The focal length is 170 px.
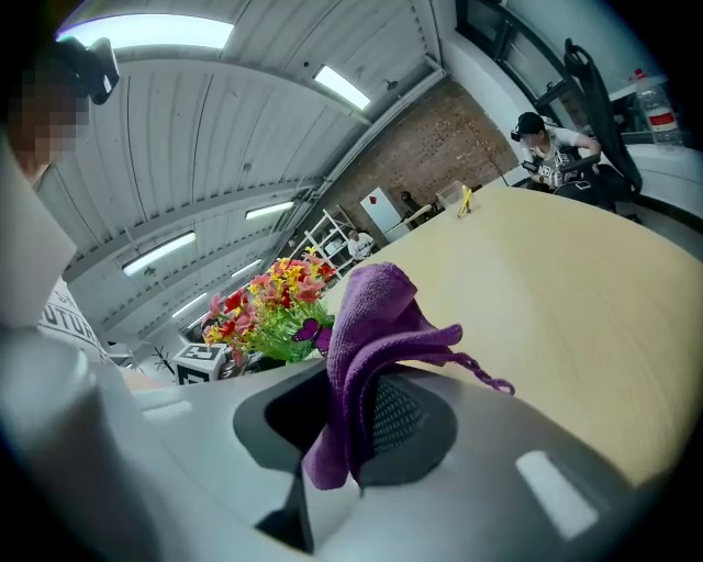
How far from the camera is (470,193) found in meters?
0.429

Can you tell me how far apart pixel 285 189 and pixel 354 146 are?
5.767 feet

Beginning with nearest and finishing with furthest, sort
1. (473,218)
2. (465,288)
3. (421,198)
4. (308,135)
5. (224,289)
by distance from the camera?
(465,288) → (473,218) → (308,135) → (421,198) → (224,289)

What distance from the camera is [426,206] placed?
193.6 centimetres

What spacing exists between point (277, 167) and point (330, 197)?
1900mm

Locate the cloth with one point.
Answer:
(374, 319)

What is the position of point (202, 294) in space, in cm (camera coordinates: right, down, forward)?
(-435.1, 46.9, 402.0)

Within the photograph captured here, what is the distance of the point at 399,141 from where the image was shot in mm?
2832

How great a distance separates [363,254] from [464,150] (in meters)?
2.931

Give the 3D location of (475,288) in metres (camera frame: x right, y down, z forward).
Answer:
(0.178, 0.013, 0.200)

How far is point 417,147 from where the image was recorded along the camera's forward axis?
2728 millimetres

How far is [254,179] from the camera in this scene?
251.4 cm

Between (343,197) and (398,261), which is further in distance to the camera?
(343,197)

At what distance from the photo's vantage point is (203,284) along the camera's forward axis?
417.5 cm

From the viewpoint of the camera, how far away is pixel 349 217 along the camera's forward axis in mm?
4363

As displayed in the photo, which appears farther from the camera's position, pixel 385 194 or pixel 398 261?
pixel 385 194

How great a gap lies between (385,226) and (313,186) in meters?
2.145

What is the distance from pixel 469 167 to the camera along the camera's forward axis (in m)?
2.425
